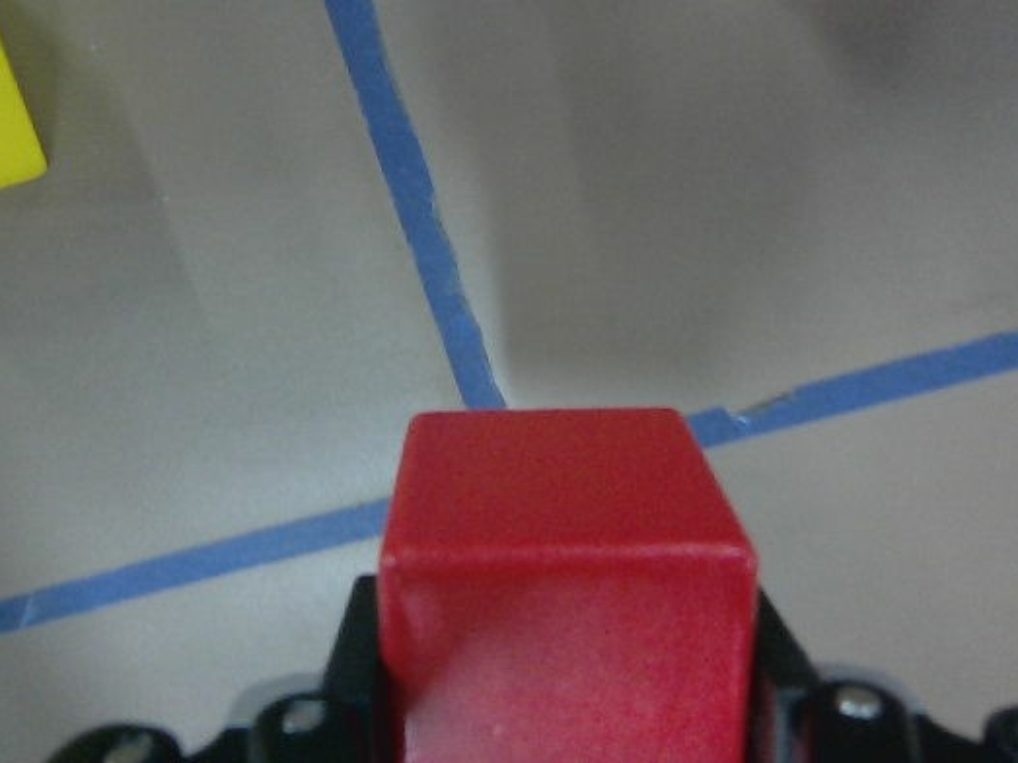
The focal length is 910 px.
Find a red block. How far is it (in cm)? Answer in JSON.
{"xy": [569, 577], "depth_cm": 12.0}
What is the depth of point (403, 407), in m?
0.22
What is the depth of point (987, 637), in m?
0.23
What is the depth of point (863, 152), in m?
0.20
